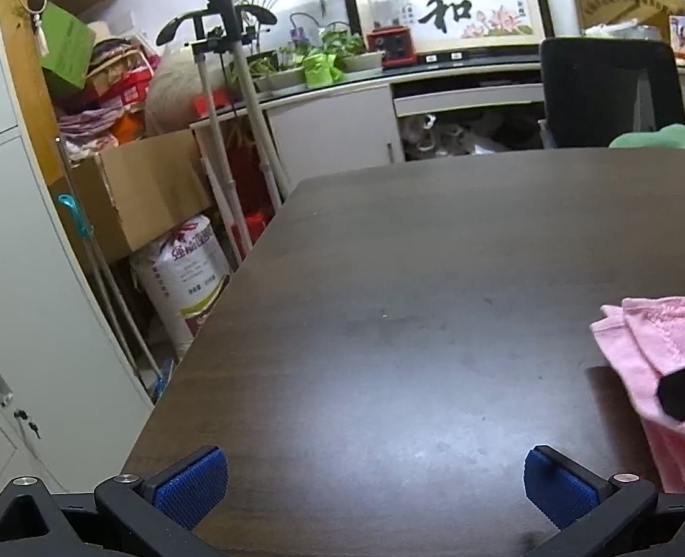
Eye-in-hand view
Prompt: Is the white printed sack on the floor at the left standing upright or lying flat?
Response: The white printed sack is standing upright.

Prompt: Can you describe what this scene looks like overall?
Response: A dark brown table with a mostly bare top fills the middle of the view, with a pink cloth at its right edge and two blue-padded gripper fingers in the foreground. Behind it are a counter with potted plants, framed artwork and a black chair. The left side is cluttered with a cardboard box, a white sack, piled items and a pale cabinet.

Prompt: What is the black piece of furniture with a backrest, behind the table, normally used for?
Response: Sitting on

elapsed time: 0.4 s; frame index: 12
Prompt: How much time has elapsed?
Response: The elapsed time is 0.4 s.

Prompt: Identify whichever of the sack at 187,280 and the black chair at 610,93 lies farther from the camera.
Response: I think the sack.

